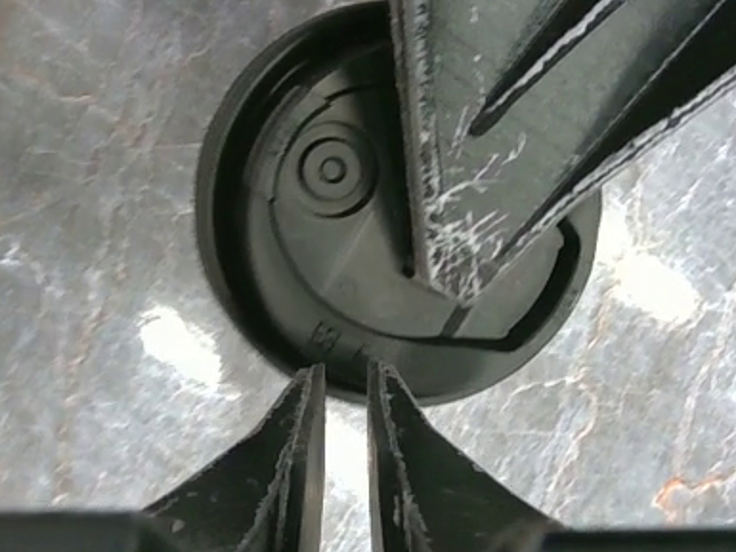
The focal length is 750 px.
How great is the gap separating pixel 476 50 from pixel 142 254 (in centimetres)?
16.2

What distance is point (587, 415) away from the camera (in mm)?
278

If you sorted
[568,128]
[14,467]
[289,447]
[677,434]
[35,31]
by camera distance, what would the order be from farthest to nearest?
[677,434], [14,467], [35,31], [568,128], [289,447]

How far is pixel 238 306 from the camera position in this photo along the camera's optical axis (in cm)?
15.6

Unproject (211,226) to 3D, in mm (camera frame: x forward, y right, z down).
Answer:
(152, -32, -10)

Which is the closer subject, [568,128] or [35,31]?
[568,128]

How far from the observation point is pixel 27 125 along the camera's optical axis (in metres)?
0.237

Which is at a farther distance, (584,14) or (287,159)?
(287,159)

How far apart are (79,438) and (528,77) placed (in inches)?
8.10

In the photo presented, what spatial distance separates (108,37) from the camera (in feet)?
0.773

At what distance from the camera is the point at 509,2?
0.114 m

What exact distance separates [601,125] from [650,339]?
169mm

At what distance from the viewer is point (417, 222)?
0.138m

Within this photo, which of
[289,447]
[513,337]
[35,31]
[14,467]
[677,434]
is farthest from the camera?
[677,434]

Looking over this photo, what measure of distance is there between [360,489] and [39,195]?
0.493ft

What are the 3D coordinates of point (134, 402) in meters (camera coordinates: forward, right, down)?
(0.256, -0.081, 0.044)

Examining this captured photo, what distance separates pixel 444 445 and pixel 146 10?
18.8 cm

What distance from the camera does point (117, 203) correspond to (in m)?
0.244

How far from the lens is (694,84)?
0.383 ft

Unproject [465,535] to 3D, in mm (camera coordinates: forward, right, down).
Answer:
(73, 9, 25)

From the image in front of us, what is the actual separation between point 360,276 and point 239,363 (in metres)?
0.121

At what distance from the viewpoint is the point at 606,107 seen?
125 millimetres
